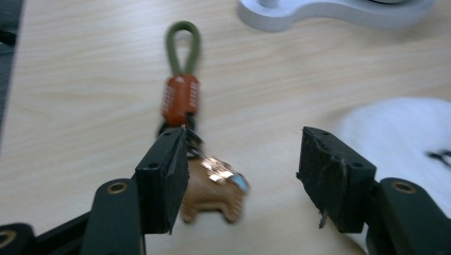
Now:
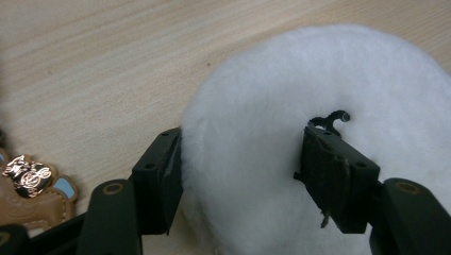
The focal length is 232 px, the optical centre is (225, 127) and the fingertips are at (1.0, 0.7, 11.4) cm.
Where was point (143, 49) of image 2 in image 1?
[286, 104]
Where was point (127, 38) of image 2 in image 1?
[275, 97]
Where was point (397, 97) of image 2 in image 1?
out of view
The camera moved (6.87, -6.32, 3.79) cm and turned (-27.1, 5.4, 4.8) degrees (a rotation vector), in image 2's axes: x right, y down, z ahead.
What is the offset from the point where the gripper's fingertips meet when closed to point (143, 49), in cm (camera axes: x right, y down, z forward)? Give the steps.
In image 1: (286, 104)
Lens distortion: small
Without the rotation = (286, 104) rotated by (27.1, -5.4, -4.8) degrees = (264, -26)
Shift in x = 264 - 143 = 121 px
Pixels from centre = 264 - 225 = 39 px
Depth = (focal length · move right - pixels from centre · move ahead) / shift = (232 · 6.87 - 39 · 3.79) / 121 = (1593.84 - 147.81) / 121 = 1446.03 / 121 = 12.0 cm
Right of the camera = (x - centre x) · depth / focal length = (143 - 225) · 12.0 / 232 = -4.2 cm
Down from the camera = (y - centre y) · depth / focal length = (49 - 127) · 12.0 / 232 = -4.0 cm
From the fingertips = (right, down, depth) - fingertips = (-4.2, -4.0, 12.0) - (1.0, 0.7, 11.4) = (-5.2, -4.7, 0.6) cm
Between the fingers? no
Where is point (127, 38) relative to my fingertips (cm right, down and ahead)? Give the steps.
In image 1: (275, 97)
Lens distortion: small
Without the rotation = (275, 97) rotated by (27.1, -5.4, -4.8) degrees = (252, -35)
Shift in x = 252 - 127 = 125 px
Pixels from centre = 252 - 225 = 27 px
Depth = (focal length · move right - pixels from centre · move ahead) / shift = (232 · 6.87 - 27 · 3.79) / 125 = (1593.84 - 102.33) / 125 = 1491.51 / 125 = 11.9 cm
Right of the camera = (x - centre x) · depth / focal length = (127 - 225) · 11.9 / 232 = -5.0 cm
Down from the camera = (y - centre y) · depth / focal length = (38 - 127) · 11.9 / 232 = -4.6 cm
From the fingertips = (right, down, depth) - fingertips = (-5.0, -4.6, 11.9) - (1.0, 0.7, 11.4) = (-6.0, -5.3, 0.5) cm
Between the fingers? no
